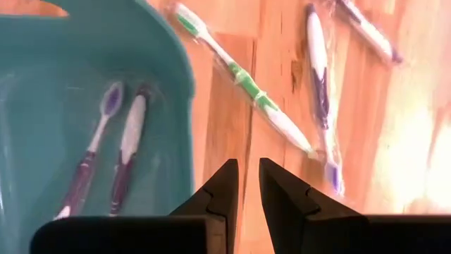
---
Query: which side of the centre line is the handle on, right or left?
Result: left
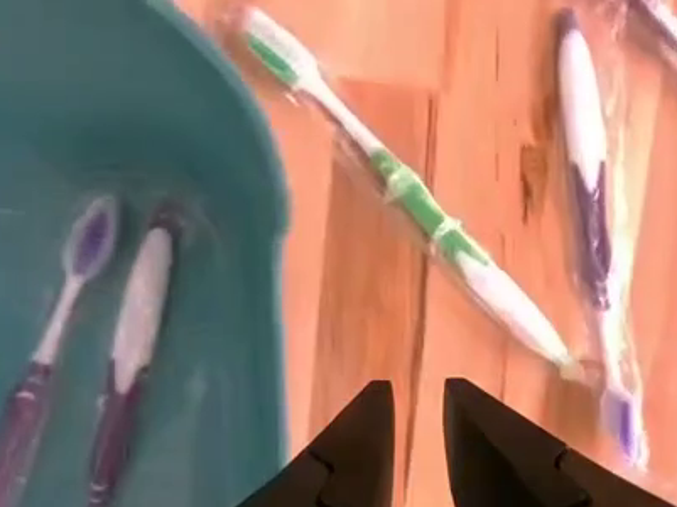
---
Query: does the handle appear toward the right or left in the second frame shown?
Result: left
